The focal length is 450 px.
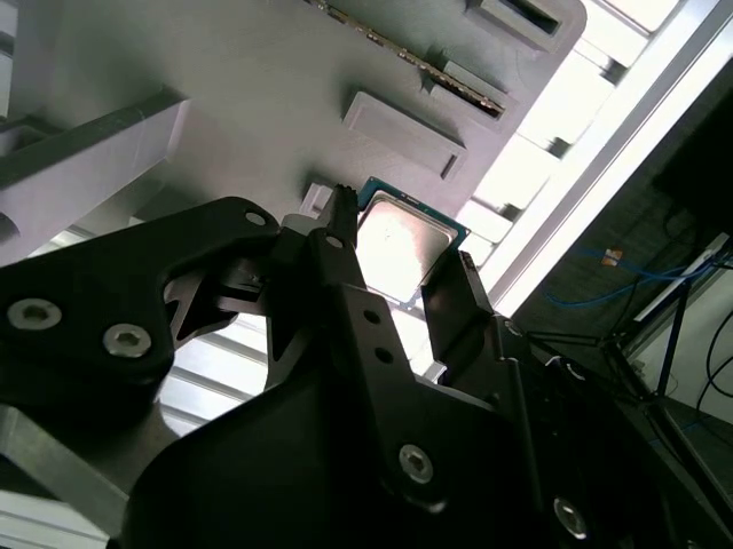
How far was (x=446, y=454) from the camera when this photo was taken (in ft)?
0.229

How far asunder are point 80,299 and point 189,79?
167 mm

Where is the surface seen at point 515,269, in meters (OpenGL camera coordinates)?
(0.087, 0.001, -0.262)

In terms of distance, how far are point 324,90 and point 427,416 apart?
0.566 ft

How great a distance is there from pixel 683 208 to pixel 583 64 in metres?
1.173

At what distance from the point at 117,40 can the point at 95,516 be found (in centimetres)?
20.5

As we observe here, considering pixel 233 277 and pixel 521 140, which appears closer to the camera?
pixel 233 277

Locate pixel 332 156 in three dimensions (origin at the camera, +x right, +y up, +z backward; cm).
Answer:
(-1.6, 5.7, -22.2)

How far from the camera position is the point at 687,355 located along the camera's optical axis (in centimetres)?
122.2

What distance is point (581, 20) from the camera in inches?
7.36

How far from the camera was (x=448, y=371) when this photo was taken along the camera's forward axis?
0.127 m

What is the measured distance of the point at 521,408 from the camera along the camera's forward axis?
88 millimetres

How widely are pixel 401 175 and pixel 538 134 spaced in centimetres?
7.1

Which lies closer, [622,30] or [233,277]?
[233,277]

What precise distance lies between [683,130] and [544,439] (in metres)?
1.251

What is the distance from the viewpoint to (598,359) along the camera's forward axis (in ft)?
4.110

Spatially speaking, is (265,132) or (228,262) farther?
(265,132)

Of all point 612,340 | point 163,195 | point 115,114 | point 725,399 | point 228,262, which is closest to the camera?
point 228,262

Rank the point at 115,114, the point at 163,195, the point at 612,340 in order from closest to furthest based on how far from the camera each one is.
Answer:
the point at 115,114 < the point at 163,195 < the point at 612,340

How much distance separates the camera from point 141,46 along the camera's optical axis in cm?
19.9

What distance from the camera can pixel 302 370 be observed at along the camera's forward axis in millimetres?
95

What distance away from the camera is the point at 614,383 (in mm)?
1150

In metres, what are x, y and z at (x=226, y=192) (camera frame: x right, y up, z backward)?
(-0.072, 0.041, -0.233)
